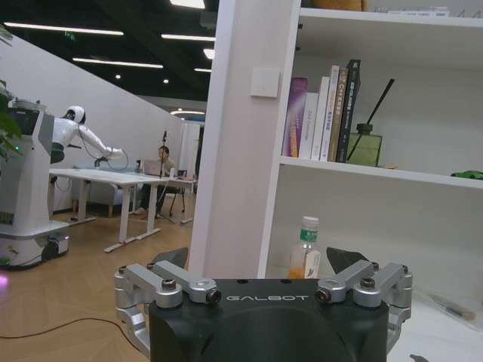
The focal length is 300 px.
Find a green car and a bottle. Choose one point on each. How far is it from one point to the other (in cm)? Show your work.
Green car: pixel (475, 175), depth ≈ 70.9 cm
Bottle: pixel (306, 254), depth ≈ 71.3 cm
Offset in the image plane ≈ 45.5 cm
Depth offset = 71.3 - 70.9 = 0.4 cm
Total distance = √(offset in the image plane² + depth offset²) = √(45.5² + 0.4²) = 45.5 cm
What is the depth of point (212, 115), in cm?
96.5
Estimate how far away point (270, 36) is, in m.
0.940
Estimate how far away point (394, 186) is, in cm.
89.7
